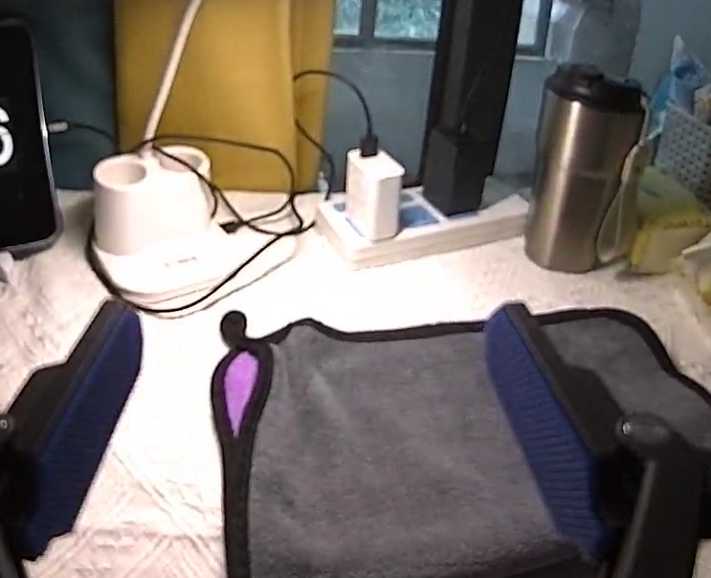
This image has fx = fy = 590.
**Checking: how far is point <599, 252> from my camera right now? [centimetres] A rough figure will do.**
46 centimetres

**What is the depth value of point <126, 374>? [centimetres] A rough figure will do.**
11 centimetres

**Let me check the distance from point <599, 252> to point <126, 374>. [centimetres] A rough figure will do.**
43 centimetres

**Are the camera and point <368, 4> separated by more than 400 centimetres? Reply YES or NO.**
NO

